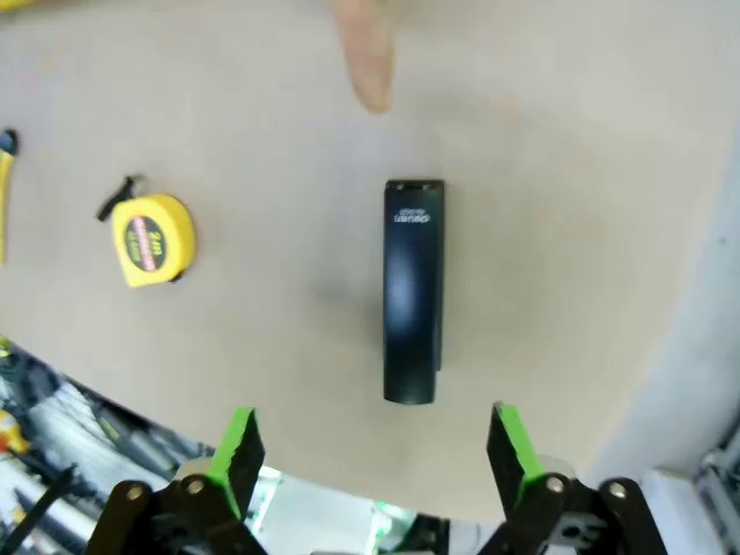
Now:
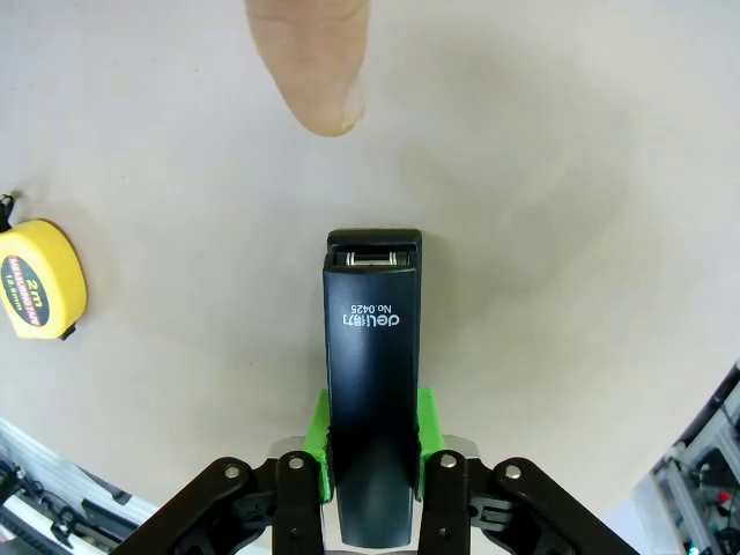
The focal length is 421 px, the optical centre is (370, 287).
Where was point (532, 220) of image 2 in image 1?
[511, 167]
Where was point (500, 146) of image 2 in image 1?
[484, 122]
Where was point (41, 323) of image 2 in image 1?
[156, 268]
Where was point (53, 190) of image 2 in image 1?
[174, 170]
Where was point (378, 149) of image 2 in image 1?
[409, 129]
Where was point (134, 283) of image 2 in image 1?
[238, 235]
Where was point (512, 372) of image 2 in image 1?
[514, 283]
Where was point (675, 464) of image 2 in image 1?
[714, 470]
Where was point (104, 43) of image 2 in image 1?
[221, 67]
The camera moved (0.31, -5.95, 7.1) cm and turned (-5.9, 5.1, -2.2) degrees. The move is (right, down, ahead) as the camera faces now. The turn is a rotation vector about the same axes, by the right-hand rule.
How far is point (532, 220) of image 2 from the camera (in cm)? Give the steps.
In image 1: (511, 167)
Lens distortion: too large to triangulate
Depth by eye ≈ 13.8 cm
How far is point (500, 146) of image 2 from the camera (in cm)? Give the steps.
In image 1: (484, 122)
Lens distortion: too large to triangulate
Depth by eye ≈ 12.8 cm
